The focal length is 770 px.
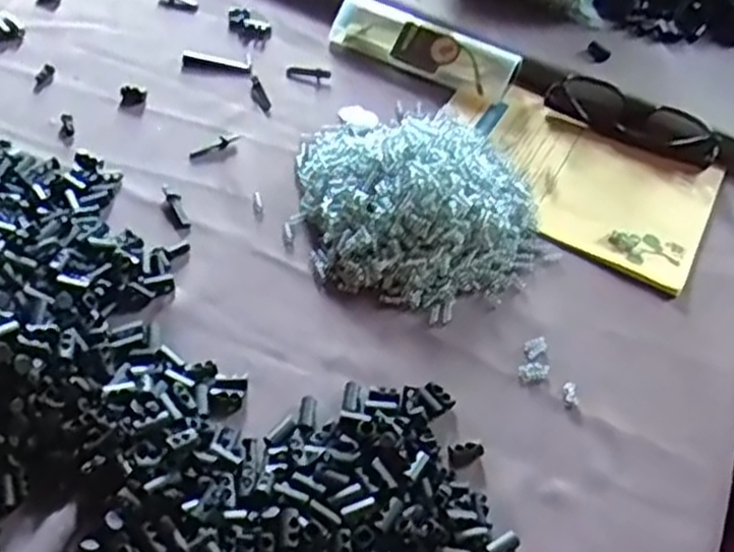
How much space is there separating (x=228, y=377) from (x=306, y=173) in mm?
170

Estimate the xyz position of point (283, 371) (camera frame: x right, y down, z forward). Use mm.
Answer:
(-48, 55, 446)

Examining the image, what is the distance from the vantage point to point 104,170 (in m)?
0.529

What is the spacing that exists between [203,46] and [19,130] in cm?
16.3

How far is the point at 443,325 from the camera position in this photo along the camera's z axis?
477mm

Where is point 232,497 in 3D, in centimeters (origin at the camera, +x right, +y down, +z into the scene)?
(-6.6, 10.9, 38.0)

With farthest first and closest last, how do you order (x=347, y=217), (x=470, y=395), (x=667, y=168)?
(x=667, y=168)
(x=347, y=217)
(x=470, y=395)

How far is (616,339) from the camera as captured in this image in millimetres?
485

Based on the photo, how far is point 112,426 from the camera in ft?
1.276

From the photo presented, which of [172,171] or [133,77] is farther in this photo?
[133,77]

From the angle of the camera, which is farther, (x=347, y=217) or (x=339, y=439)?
(x=347, y=217)

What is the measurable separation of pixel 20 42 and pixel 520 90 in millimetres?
399

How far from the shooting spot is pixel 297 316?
1.540 ft

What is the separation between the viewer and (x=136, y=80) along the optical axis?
0.594m

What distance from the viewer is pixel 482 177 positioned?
0.518 meters

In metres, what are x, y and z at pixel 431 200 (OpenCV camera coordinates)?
(0.041, -0.047, 0.488)

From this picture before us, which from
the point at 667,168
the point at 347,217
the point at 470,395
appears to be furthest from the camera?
the point at 667,168

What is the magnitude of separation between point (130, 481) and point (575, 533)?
0.746 ft

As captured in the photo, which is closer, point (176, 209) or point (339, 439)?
point (339, 439)

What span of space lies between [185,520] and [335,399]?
0.106 meters

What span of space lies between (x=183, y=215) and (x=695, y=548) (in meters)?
0.360

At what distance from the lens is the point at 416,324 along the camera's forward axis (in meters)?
0.476

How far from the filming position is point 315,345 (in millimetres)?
461
